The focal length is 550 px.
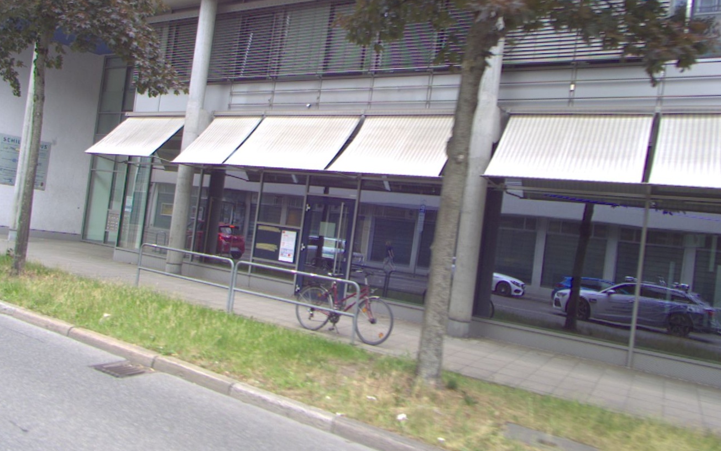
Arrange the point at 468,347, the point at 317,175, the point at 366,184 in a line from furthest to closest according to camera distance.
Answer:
the point at 366,184, the point at 317,175, the point at 468,347

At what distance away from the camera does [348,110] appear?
38.7 feet

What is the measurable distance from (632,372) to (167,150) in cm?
1309

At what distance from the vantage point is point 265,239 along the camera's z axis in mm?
12899

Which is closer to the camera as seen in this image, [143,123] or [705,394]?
[705,394]

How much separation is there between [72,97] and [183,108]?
27.9 ft

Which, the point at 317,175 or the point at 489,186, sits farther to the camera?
the point at 317,175

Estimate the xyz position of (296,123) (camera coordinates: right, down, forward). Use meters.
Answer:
(-1.46, -2.22, 12.30)

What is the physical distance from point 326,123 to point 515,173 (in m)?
4.64

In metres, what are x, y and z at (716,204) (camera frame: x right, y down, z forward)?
(5.70, -0.33, 8.97)

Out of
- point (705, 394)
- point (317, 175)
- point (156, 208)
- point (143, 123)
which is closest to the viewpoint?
point (705, 394)

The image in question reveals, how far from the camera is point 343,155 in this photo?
12933mm

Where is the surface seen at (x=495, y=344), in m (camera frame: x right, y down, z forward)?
(2.35, 2.00, 9.63)

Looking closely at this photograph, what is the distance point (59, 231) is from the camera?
66.7ft

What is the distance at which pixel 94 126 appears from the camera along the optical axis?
2083cm

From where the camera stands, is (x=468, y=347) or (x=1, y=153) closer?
(x=468, y=347)

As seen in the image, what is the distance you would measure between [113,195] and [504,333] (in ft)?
52.5

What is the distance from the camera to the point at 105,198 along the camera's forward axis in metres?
21.4

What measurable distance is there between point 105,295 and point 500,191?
7.18 metres

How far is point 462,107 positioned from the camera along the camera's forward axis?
5.60 metres

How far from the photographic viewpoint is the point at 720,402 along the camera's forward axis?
746cm

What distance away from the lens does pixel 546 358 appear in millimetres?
8907

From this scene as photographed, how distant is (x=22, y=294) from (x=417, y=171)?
6.47 meters
